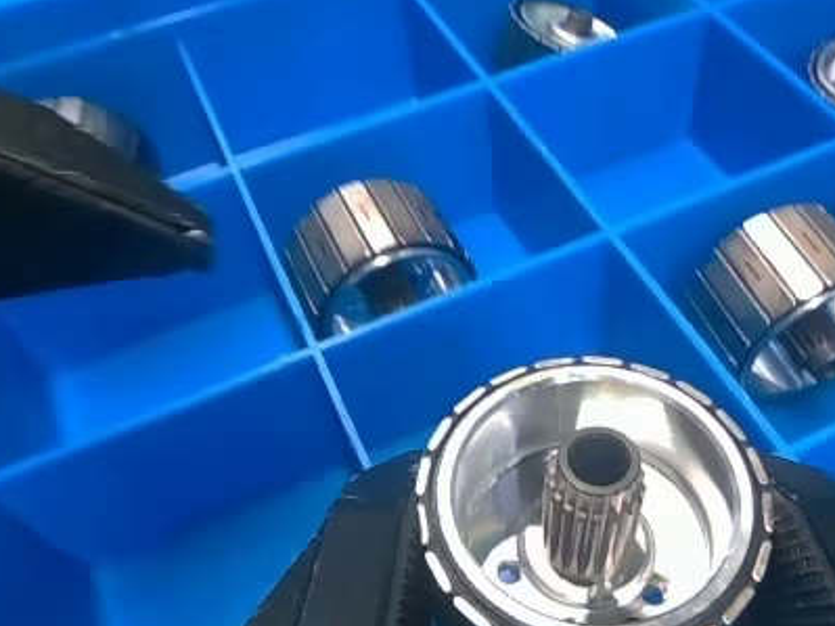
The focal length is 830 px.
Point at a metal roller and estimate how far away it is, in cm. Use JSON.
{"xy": [591, 530], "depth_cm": 7.9}
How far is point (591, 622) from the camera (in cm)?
7.9
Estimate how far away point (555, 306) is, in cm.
14.5
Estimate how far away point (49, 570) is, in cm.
12.1
